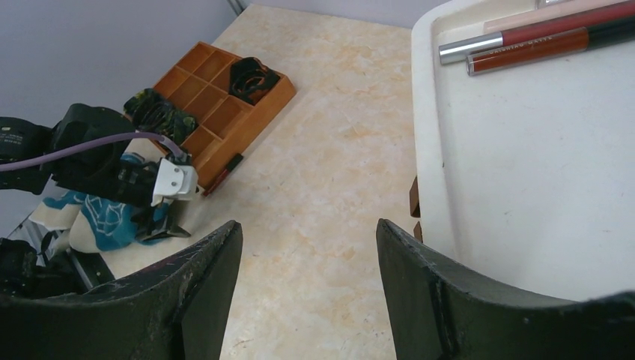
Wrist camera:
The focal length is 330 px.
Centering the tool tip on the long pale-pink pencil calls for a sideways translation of 14.0 cm to the right.
